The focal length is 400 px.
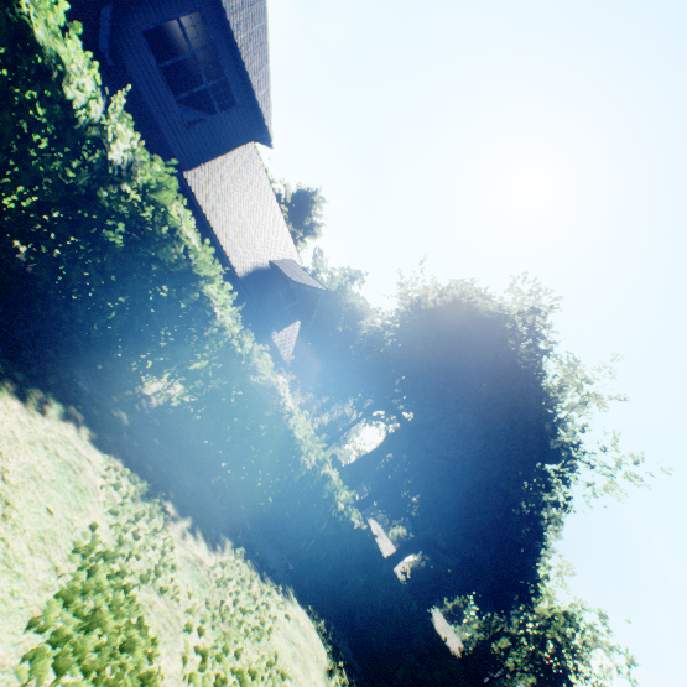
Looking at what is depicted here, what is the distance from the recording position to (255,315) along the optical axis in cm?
1798

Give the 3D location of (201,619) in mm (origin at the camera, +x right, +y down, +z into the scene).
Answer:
(-1740, 3360, 4936)

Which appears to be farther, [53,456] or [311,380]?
[311,380]

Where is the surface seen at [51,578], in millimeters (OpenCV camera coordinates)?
(-2094, 1679, 2874)

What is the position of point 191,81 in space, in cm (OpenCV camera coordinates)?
(-734, -1267, 1859)

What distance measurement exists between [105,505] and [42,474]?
95cm

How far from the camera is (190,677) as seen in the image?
4094 mm

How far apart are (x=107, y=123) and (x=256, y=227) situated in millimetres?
14033

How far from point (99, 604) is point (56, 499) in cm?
92

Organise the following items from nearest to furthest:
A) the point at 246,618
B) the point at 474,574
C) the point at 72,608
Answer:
the point at 72,608 → the point at 246,618 → the point at 474,574

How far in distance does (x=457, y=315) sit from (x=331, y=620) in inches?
1206

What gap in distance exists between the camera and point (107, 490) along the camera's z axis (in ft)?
14.2

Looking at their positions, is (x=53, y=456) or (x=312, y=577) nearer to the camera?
(x=53, y=456)

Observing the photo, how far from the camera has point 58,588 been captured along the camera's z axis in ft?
9.49

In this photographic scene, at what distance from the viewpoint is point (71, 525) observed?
11.0 ft

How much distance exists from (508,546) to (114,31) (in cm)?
5144

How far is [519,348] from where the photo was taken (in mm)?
37944

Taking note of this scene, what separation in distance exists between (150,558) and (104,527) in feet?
2.89

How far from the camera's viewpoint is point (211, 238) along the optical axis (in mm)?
15548

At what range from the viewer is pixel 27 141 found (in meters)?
4.49

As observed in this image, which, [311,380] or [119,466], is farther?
[311,380]

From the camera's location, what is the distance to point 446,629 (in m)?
55.0

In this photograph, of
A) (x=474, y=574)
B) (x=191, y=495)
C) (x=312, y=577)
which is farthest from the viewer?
(x=474, y=574)
